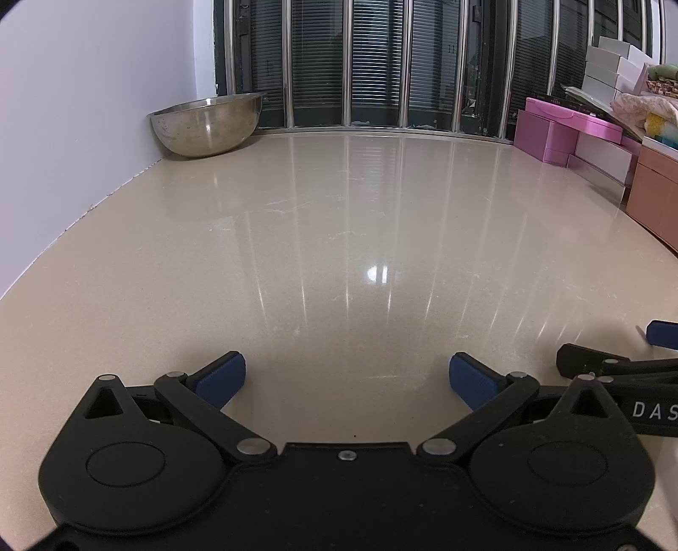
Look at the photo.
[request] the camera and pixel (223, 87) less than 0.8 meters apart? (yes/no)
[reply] yes
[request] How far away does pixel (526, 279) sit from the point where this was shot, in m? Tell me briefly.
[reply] It's about 0.202 meters away.
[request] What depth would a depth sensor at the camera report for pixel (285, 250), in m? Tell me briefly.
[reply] That's 0.226 meters.
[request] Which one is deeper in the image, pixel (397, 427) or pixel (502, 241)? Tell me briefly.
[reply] Pixel (502, 241) is further away.
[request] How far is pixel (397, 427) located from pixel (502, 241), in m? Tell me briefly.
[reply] They're about 0.193 meters apart.
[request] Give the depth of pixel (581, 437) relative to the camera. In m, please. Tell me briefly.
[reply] The depth is 0.049 meters.
